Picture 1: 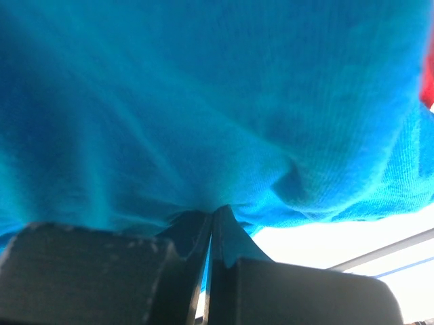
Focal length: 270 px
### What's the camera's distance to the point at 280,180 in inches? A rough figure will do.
5 inches

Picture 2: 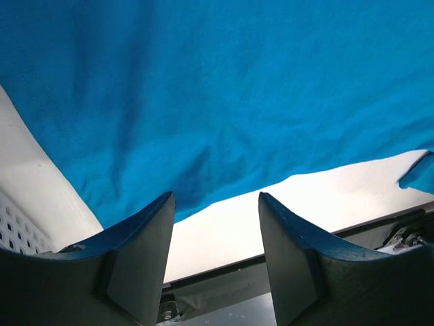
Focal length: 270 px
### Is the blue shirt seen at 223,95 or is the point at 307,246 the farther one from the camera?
the blue shirt seen at 223,95

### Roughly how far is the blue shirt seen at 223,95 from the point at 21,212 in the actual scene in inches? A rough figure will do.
7 inches

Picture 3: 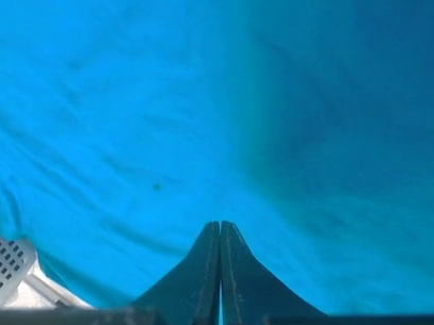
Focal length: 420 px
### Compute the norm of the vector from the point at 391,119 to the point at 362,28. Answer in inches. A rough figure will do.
1 inch

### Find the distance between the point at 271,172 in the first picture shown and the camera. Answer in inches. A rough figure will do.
5 inches

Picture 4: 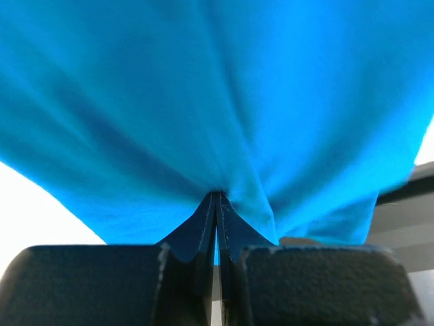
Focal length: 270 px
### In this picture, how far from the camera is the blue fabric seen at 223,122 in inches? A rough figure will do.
4 inches

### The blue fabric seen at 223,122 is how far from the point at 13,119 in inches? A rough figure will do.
3 inches

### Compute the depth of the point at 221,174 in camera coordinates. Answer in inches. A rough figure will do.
5 inches

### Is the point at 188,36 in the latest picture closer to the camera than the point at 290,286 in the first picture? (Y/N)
N

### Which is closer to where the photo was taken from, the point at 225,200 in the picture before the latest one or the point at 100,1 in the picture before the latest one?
the point at 100,1 in the picture before the latest one

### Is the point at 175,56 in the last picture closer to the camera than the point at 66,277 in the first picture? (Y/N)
N

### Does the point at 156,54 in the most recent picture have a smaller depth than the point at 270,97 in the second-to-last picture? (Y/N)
Y

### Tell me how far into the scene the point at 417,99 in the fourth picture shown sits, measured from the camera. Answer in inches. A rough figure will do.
4 inches

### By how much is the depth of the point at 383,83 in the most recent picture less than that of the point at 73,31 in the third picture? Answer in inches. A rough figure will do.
3 inches

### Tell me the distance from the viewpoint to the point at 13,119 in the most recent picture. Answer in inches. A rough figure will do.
4 inches

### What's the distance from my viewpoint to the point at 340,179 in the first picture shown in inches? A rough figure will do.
4 inches

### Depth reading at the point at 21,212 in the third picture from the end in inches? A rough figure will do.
8 inches

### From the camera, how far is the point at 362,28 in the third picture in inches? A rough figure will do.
4 inches

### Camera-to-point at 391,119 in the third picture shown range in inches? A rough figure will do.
4 inches

